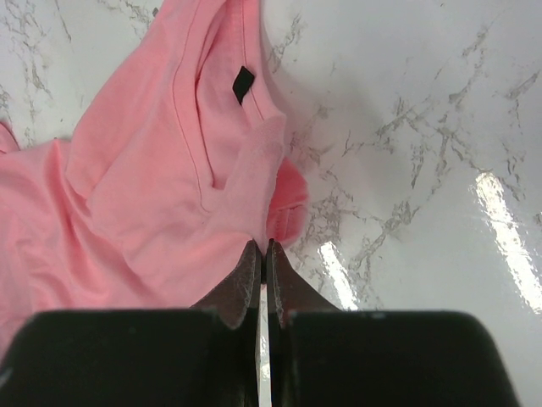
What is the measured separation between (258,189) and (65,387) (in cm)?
14.8

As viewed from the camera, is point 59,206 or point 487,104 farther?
point 59,206

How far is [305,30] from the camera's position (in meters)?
0.22

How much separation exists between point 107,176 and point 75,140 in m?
0.05

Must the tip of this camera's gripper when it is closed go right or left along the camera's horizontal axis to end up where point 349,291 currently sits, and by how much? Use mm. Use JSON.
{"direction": "right", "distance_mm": 56}

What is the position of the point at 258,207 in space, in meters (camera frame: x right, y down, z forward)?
(-0.006, 0.001, 0.171)

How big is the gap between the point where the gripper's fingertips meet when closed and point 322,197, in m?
0.09

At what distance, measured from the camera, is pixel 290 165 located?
0.701ft

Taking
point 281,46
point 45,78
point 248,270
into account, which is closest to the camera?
point 248,270

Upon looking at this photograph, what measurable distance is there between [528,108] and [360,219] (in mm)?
106

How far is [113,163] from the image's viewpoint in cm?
28.7

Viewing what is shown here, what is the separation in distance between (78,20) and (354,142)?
11.85 inches

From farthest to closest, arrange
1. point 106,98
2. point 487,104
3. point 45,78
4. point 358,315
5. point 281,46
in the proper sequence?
point 45,78, point 106,98, point 281,46, point 487,104, point 358,315

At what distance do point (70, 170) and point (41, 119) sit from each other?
119 mm

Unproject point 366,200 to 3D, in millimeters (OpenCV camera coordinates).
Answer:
(62, -3, 213)

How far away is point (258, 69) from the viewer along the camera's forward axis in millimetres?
230

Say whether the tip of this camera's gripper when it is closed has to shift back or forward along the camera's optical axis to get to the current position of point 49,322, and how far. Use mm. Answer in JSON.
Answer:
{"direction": "back", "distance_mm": 116}

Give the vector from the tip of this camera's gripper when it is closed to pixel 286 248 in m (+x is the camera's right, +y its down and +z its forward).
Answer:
(0.014, 0.012, 0.093)

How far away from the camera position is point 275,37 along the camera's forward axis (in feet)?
0.75

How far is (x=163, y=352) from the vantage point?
31 millimetres

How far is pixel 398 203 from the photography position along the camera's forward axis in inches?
8.03

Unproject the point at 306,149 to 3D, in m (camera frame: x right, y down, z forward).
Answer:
(0.025, -0.038, 0.227)

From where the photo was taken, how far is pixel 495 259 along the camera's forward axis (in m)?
0.18

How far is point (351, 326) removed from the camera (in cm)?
3.3

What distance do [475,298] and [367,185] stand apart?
0.296 feet

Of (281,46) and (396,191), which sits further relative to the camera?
(281,46)

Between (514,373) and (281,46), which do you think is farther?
(281,46)
